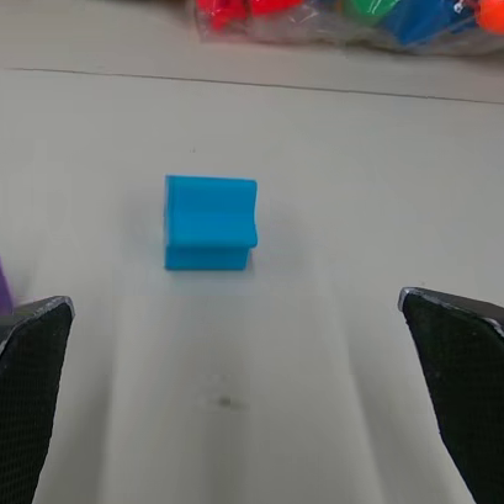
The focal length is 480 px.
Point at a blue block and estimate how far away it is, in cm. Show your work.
Location: (210, 222)
Endpoints: (211, 178), (211, 270)
Size in the image = 270 - 178 = 92 px
True size ≈ 3.1 cm
Depth = focal length × true size / size in the image = 480 × 3.1 / 92 = 16.2 cm
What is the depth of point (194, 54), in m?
0.27
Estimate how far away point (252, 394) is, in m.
0.14
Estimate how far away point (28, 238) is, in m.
0.17
